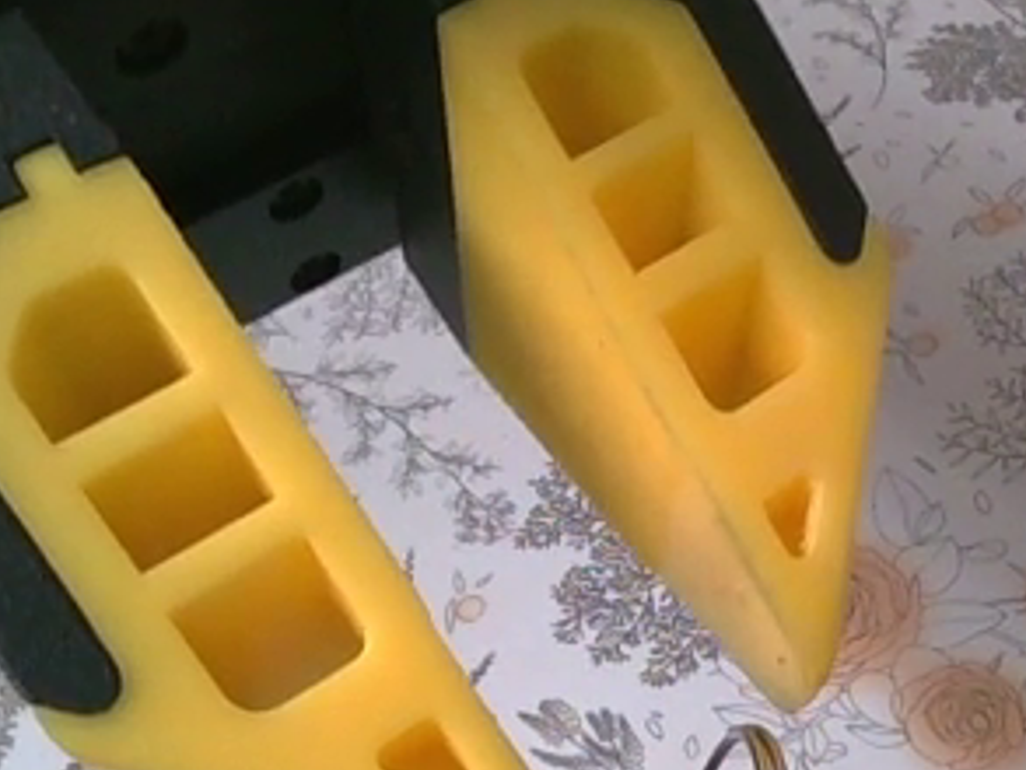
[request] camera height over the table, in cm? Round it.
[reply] 27
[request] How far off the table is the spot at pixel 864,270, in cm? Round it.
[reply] 19
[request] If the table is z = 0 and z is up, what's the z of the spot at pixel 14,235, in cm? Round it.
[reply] 22
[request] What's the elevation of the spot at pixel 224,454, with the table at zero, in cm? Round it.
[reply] 20
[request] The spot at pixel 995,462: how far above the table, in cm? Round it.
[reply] 0
